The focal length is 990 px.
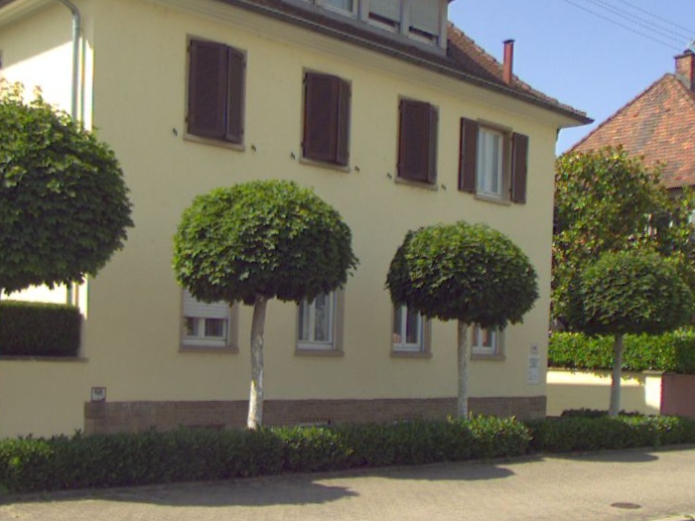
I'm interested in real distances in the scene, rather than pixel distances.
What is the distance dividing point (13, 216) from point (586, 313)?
12877 millimetres

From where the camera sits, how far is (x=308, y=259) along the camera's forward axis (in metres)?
12.2

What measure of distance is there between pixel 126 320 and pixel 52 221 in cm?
490

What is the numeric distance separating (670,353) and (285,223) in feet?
55.6

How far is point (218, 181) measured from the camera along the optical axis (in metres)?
15.5

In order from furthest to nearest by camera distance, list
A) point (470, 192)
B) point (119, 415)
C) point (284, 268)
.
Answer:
point (470, 192) → point (119, 415) → point (284, 268)

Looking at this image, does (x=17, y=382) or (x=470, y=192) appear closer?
(x=17, y=382)

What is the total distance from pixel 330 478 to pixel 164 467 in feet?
7.40

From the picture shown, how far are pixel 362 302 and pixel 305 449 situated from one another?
20.6 feet

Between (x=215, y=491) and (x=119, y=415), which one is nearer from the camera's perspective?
(x=215, y=491)

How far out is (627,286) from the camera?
62.3 ft

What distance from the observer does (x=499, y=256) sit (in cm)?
1564

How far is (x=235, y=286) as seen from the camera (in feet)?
41.0

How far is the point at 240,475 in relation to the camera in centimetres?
1113

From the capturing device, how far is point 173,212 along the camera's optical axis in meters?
14.8

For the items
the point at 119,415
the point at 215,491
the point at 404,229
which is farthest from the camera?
the point at 404,229

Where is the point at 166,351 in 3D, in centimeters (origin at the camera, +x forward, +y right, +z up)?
(1464, -274, -131)

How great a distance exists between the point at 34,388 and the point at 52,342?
27.5 inches

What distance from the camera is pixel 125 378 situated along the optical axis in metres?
14.1

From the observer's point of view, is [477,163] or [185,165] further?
[477,163]

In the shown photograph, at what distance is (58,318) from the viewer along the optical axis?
13.4m

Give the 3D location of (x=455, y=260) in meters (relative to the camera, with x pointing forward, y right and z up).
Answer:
(15.44, 1.58, -0.02)

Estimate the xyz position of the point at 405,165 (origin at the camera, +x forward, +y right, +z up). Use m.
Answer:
(18.82, 1.00, 1.67)
